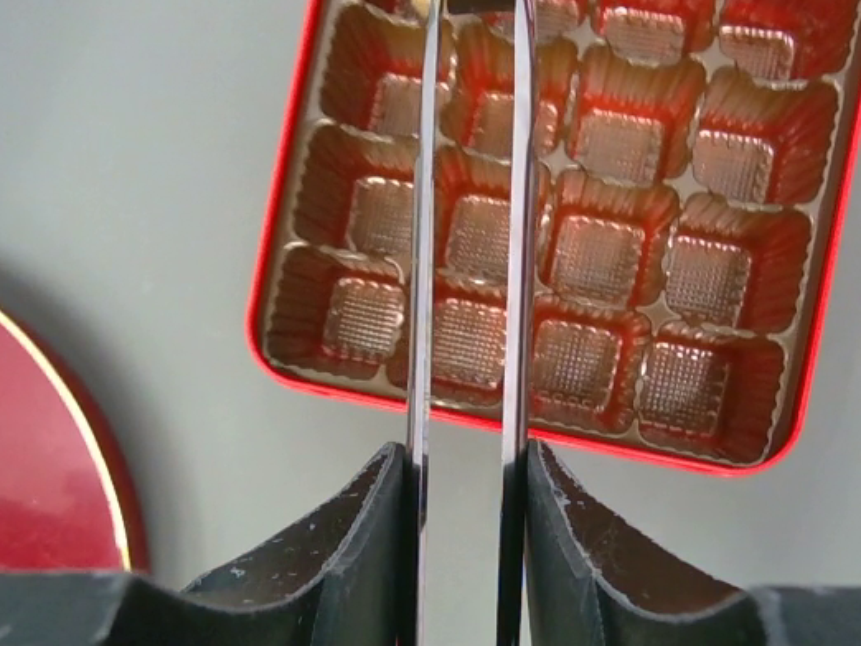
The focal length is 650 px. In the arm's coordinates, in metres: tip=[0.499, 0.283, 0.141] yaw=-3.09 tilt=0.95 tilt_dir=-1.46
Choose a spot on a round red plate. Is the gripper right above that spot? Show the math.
Round red plate: at (43, 501)
Spot straight below the gripper: (492, 438)
Offset right in the image ≈ -0.196 m
Offset up in the image ≈ -0.029 m
Image right, in the arm's axes = (cos(yaw), sin(yaw)) = (cos(-3.09), sin(-3.09)) = (-0.999, -0.052)
Image up, in the arm's axes = (-sin(yaw), cos(yaw)) = (0.052, -0.999)
Move = offset right × image right + offset up × image up = -0.196 × (-0.999, -0.052) + (-0.029) × (0.052, -0.999) = (0.194, 0.039) m
Goal = tip + move = (0.499, 0.283) + (0.194, 0.039) = (0.693, 0.322) m
Length of the move = √(0.194² + 0.039²) = 0.198 m
Lined up (within 0.02 m)? 0.198 ≥ 0.02, so no
